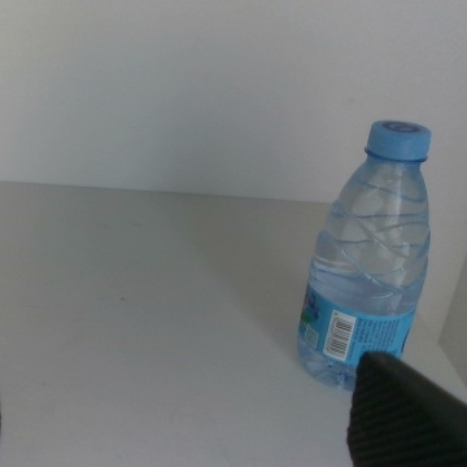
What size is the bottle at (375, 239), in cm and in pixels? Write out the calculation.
True size: about 16.3 cm
Opposite edges: (339, 386), (404, 123)
Size in the image = sqrt((404 - 339)^2 + (386 - 123)^2) = 271 px
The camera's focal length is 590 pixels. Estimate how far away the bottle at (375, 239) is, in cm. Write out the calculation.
Depth = focal length * true size / size in the image = 590 * 16.3 / 271 = 35.5 cm
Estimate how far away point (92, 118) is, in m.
0.609
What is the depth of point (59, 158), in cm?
63.3
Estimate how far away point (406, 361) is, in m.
0.408
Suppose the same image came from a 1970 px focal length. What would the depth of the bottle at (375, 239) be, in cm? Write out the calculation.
Depth = focal length * true size / size in the image = 1970 * 16.3 / 271 = 118.5 cm
